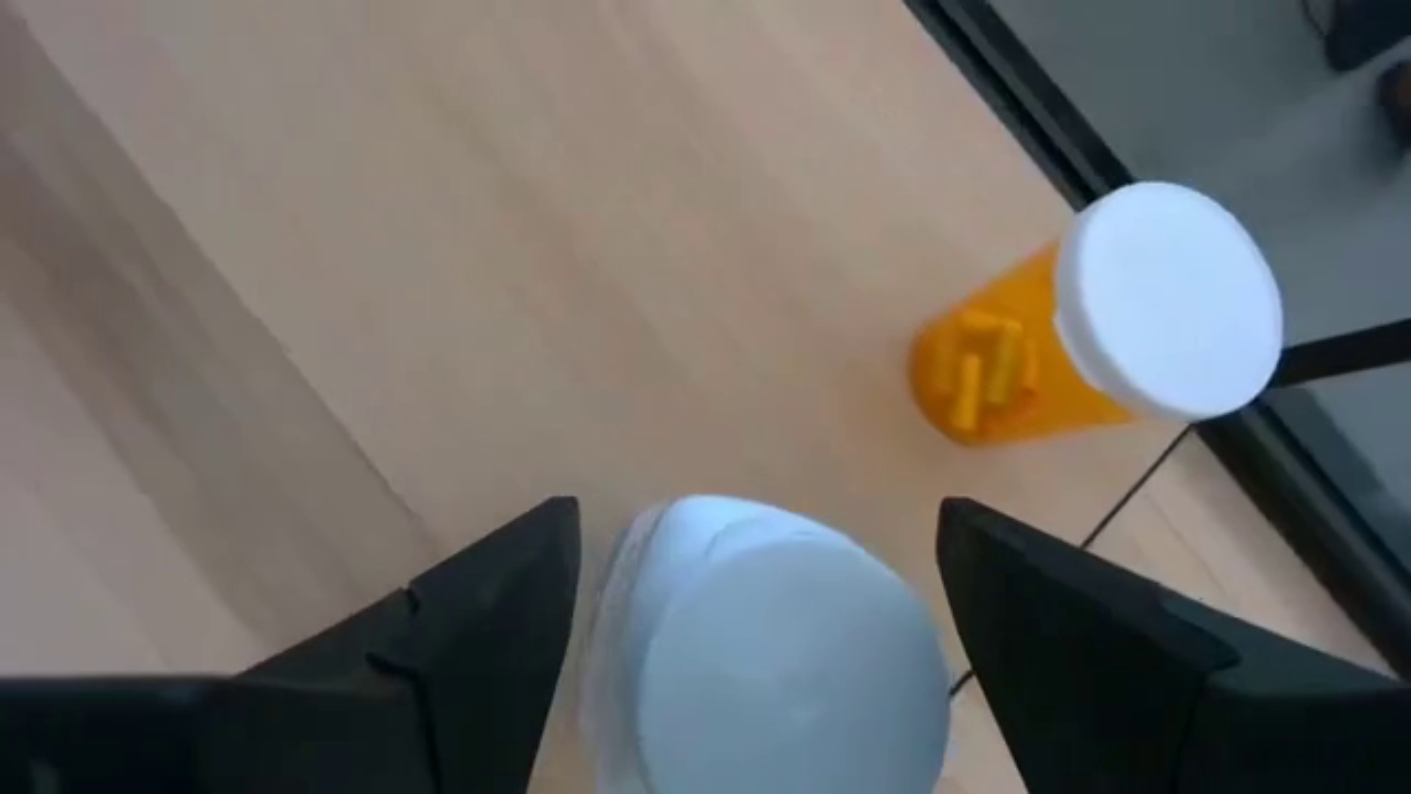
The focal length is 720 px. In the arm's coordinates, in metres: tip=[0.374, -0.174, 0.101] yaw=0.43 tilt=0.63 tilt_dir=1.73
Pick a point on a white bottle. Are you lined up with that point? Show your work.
White bottle: pixel (761, 640)
Spot straight below the gripper: (770, 520)
Error right in the picture ≈ -0.008 m
Error up in the picture ≈ -0.016 m
Picture right, in the arm's axes = (cos(yaw), sin(yaw)) = (cos(0.43), sin(0.43)) = (0.909, 0.417)
Picture up, in the arm's axes = (-sin(yaw), cos(yaw)) = (-0.417, 0.909)
Move = error right × picture right + error up × picture up = -0.008 × (0.909, 0.417) + (-0.016) × (-0.417, 0.909) = (-0.001, -0.018) m
Goal = tip + move = (0.374, -0.174) + (-0.001, -0.018) = (0.373, -0.192) m
Distance to move = √((-0.001)² + (-0.018)²) = 0.018 m
Lined up (within 0.02 m)? 0.018 < 0.02, so yes
